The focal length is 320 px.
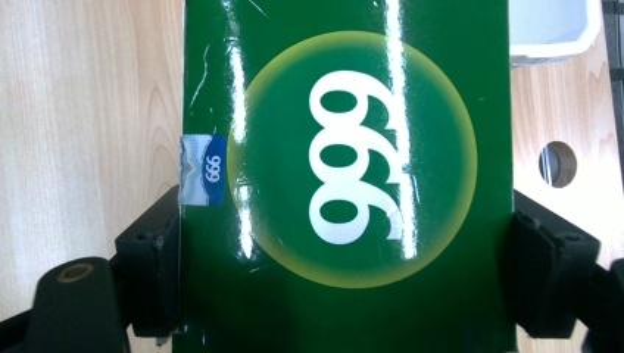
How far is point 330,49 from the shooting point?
2.94 inches

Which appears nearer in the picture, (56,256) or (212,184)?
(212,184)

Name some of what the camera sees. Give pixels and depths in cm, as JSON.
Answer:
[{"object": "green box", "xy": [346, 168], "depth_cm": 7.5}]

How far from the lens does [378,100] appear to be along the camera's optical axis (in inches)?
2.95

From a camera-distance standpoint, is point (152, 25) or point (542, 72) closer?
point (152, 25)

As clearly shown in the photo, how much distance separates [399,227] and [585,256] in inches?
1.44

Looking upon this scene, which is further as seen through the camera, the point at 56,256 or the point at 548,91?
the point at 548,91

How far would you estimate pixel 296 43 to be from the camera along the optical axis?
74mm

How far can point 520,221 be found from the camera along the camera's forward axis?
7.4 cm

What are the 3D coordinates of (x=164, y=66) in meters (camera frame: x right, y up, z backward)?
(-0.118, 0.087, -0.255)

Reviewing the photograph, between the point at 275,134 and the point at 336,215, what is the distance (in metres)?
0.02

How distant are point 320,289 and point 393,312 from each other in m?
0.02

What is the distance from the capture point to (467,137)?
0.248 feet

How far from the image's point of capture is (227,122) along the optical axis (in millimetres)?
74

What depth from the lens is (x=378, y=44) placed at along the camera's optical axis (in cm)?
7.5

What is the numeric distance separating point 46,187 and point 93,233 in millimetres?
47

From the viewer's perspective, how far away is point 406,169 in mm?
75

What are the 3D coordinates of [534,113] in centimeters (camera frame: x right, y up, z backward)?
(23.4, 6.5, -33.2)
